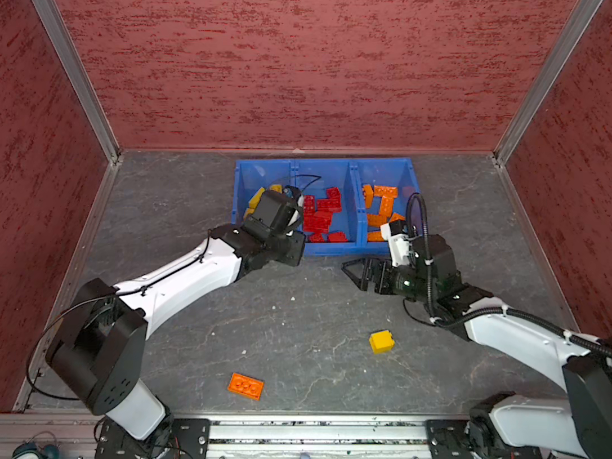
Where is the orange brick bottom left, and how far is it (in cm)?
(250, 387), 81.0 cm
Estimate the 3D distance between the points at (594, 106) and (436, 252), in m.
0.566
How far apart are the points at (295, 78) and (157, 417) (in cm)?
80.4
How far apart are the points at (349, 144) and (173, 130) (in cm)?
53.8
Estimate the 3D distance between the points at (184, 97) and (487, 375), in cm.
98.3
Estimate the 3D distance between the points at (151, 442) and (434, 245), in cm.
56.2
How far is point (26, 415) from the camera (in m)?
0.819
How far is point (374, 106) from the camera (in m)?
1.133
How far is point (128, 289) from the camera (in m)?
0.483
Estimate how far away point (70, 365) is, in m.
0.460
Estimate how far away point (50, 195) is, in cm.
98.6
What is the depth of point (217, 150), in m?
1.272
